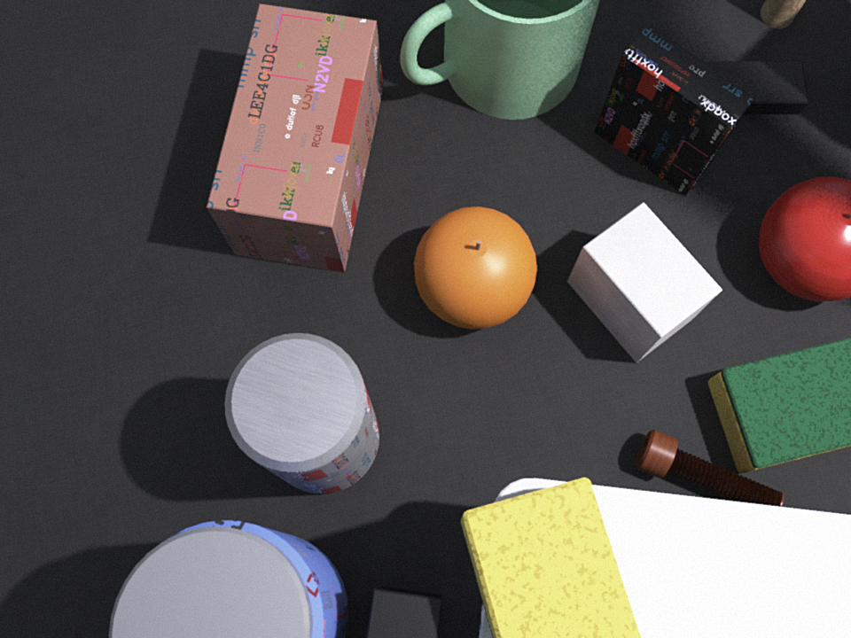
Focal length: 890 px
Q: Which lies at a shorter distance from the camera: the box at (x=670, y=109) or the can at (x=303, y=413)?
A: can
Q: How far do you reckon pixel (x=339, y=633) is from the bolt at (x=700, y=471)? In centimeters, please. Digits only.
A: 21.9
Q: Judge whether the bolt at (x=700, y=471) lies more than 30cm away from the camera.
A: Yep.
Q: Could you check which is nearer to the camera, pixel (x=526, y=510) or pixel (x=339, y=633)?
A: pixel (x=526, y=510)
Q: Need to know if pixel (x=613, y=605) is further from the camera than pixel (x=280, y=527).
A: Nope.
